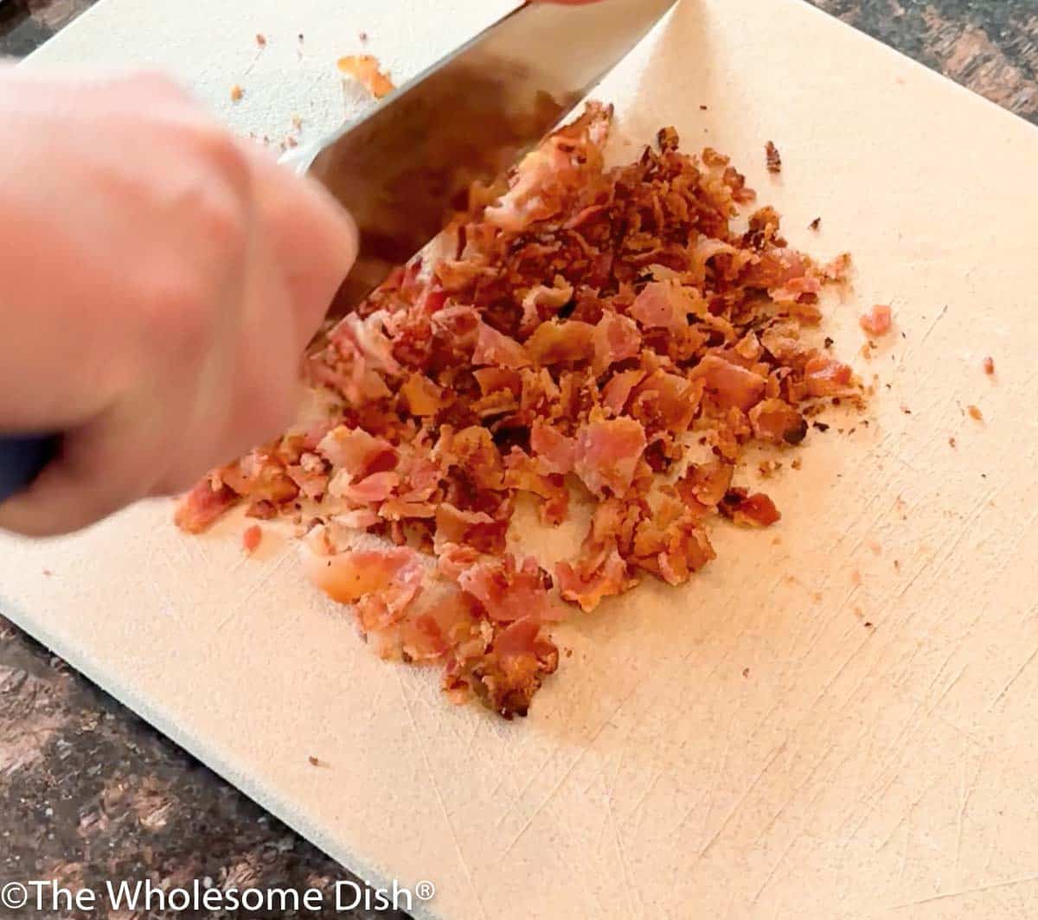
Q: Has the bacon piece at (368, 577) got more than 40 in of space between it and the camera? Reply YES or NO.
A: NO.
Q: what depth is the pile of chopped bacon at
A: 19.1 in.
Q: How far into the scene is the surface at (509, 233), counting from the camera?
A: 20.0 in.
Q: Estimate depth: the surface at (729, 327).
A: 19.6 in.
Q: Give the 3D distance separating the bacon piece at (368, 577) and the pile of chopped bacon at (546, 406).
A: 2.8 in.
